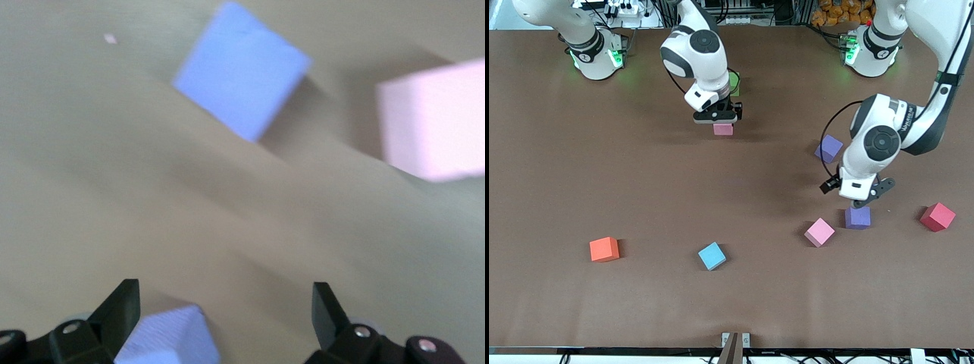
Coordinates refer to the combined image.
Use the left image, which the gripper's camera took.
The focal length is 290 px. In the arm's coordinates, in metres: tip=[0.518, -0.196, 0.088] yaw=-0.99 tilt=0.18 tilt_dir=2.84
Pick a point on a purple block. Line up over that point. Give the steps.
Purple block: pixel (162, 337)
Where the gripper would land: (248, 234)
Gap right in the image ~ -0.067 m
Gap up in the image ~ -0.079 m
Image right, in the arm's axes = (cos(yaw), sin(yaw)) = (cos(-0.99), sin(-0.99)) = (0.549, -0.836)
Image up, in the arm's axes = (-sin(yaw), cos(yaw)) = (0.836, 0.549)
Move = gap right * image right + gap up * image up = -0.067 * (0.549, -0.836) + (-0.079) * (0.836, 0.549) = (-0.103, 0.013) m
Goal = tip + move = (0.518, -0.196) + (-0.103, 0.013) = (0.415, -0.183) m
Length of the move = sqrt((-0.103)**2 + 0.013**2) = 0.104 m
Already lined up (within 0.02 m)? 0.104 >= 0.02, so no
